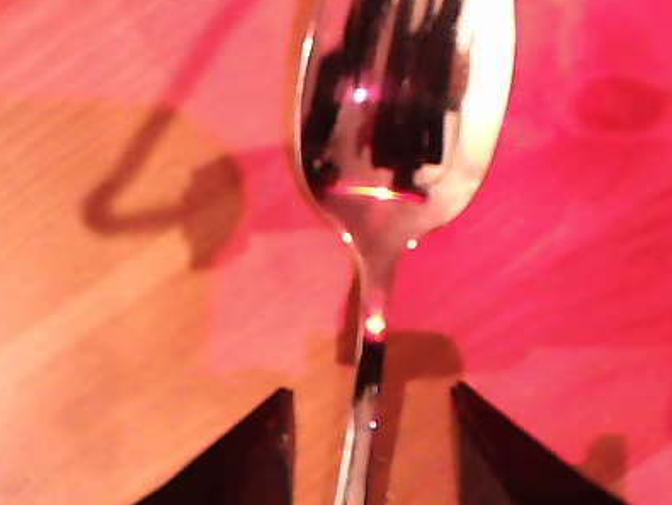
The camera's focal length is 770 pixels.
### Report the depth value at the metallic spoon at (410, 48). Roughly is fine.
Roughly 13 cm.

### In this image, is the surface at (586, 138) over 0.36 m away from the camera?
No.

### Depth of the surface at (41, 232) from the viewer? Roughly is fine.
Roughly 15 cm.

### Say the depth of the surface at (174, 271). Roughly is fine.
Roughly 15 cm.

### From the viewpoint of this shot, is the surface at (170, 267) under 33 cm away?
Yes.

